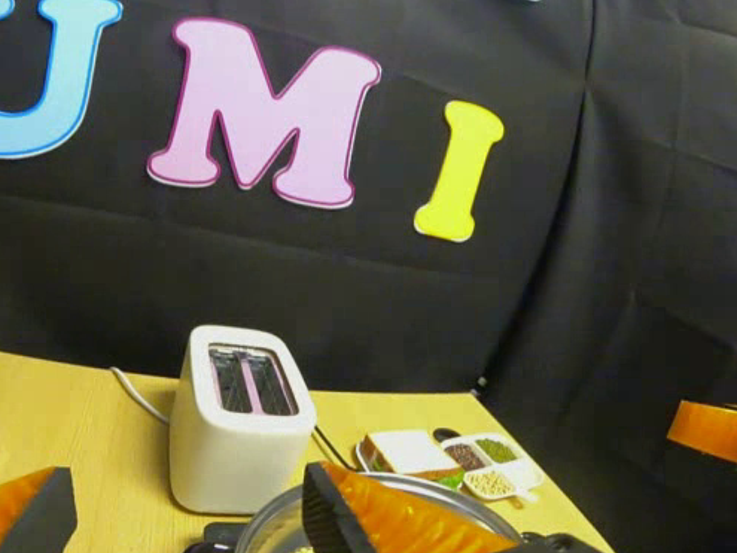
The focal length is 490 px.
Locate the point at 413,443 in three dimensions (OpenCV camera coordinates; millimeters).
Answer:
(74, 249, 616)

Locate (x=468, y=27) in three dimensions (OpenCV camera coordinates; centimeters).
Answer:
(24.6, -54.1, 83.8)

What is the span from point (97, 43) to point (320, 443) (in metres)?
0.751

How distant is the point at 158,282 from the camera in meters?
0.789

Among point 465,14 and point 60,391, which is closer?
point 60,391

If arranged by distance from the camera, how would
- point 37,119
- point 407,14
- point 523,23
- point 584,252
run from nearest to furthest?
point 37,119
point 407,14
point 523,23
point 584,252

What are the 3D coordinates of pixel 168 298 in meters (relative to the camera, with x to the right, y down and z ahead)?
(-0.354, 0.048, 0.811)

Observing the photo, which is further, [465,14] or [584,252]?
[584,252]

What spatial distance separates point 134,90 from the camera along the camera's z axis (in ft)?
2.061

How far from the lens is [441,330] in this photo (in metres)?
1.124

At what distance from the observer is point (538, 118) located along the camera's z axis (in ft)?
3.311

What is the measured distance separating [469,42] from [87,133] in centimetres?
74.7

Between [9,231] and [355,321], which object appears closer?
[9,231]

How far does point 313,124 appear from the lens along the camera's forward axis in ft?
2.576

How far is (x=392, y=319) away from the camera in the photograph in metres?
1.045

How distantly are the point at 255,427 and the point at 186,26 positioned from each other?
0.654 meters

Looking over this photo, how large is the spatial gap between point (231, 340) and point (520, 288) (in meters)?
0.840

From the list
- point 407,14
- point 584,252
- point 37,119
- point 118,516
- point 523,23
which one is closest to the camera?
point 118,516

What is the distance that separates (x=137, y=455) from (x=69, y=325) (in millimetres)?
374

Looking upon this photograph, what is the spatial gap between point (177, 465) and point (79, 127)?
1.899ft

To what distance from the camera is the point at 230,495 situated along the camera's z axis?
0.457 m

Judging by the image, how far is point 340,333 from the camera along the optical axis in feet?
3.293

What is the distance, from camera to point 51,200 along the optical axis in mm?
640
